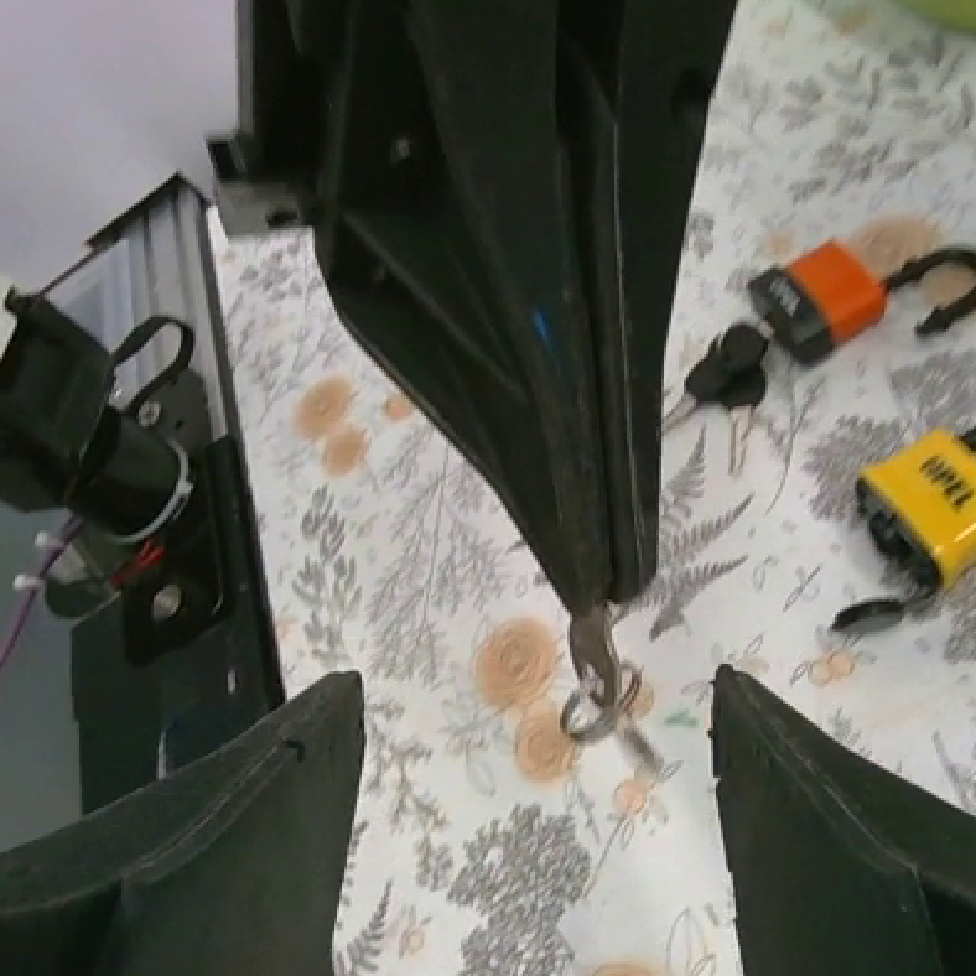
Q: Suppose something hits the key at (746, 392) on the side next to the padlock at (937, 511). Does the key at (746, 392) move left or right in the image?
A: left
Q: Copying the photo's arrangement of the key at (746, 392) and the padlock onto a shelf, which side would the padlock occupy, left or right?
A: right
